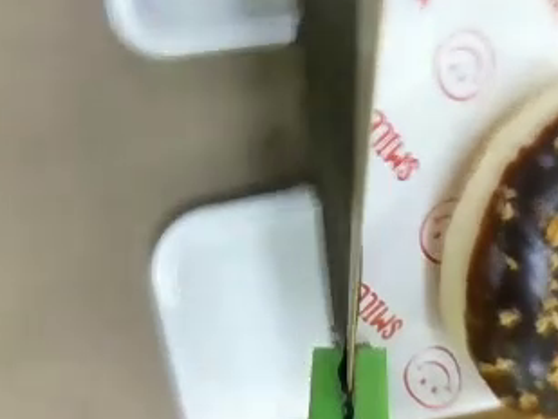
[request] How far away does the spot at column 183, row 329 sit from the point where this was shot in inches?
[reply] 19.1 inches
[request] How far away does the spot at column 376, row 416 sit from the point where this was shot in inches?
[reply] 4.7 inches
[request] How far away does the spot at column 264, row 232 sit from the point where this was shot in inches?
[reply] 19.6 inches
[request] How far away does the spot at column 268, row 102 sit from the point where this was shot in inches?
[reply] 19.3 inches
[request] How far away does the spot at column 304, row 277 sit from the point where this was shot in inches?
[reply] 20.3 inches
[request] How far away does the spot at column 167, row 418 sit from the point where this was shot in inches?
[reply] 20.5 inches
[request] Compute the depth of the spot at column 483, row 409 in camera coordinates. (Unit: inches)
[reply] 7.5 inches
